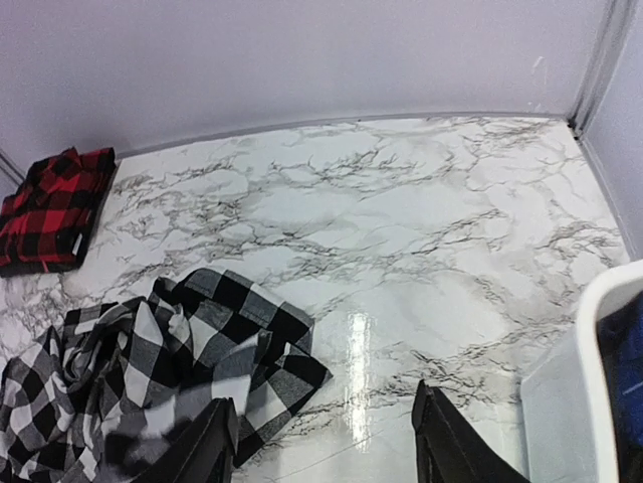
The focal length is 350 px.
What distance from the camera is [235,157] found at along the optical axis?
1.631ft

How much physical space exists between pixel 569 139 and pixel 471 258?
284mm

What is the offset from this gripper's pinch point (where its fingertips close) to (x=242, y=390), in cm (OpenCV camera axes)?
(-6.1, 7.8, 17.9)

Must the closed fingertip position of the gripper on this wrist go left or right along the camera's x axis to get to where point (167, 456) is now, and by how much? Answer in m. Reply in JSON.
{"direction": "left", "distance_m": 0.032}

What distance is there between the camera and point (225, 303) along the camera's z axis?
0.364 metres

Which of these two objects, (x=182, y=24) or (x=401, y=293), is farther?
(x=182, y=24)

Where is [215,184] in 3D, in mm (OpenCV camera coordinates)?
(-139, -76, 475)

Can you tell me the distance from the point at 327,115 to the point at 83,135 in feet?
1.515

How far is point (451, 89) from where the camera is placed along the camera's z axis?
1.490 feet

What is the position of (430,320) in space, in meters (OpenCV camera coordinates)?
(0.117, 0.081, 0.325)

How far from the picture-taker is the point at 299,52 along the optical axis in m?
0.423

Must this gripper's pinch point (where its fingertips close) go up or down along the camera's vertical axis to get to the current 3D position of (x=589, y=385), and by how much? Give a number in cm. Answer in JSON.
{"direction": "down", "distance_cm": 2.1}

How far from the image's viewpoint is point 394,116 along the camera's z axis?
1.601 feet

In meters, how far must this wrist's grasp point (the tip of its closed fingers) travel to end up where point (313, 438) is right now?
0.233

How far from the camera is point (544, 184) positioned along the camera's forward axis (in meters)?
0.381

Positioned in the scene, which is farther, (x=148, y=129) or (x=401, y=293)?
(x=148, y=129)

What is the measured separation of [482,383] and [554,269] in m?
0.156

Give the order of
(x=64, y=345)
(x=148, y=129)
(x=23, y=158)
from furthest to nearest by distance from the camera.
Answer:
(x=23, y=158) > (x=148, y=129) > (x=64, y=345)

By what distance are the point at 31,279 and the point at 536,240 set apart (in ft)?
2.479

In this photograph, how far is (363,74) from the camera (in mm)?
450

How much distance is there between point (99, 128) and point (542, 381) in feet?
2.382

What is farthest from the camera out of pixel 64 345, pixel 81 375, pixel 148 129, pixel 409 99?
pixel 148 129

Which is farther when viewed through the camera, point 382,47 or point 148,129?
point 148,129

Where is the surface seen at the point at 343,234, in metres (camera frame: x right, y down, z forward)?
(0.034, -0.004, 0.395)

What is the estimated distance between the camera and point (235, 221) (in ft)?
1.420

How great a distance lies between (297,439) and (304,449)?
0.012m

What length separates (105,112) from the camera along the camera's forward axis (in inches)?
19.79
